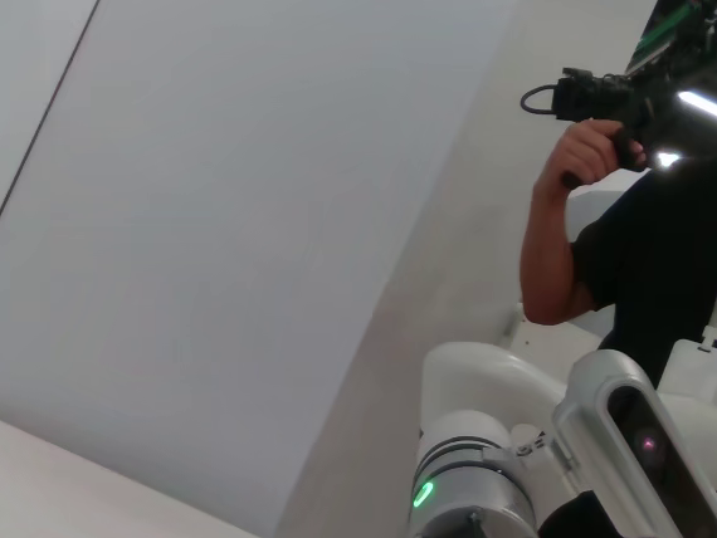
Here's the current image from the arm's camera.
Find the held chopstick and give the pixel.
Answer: I can't spot any held chopstick.
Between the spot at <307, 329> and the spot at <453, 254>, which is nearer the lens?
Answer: The spot at <307, 329>.
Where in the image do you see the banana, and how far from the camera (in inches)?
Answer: The camera can't see the banana from here.
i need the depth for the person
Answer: Approximately 38.9 in.
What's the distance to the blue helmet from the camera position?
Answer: I don't see the blue helmet anywhere in the frame.
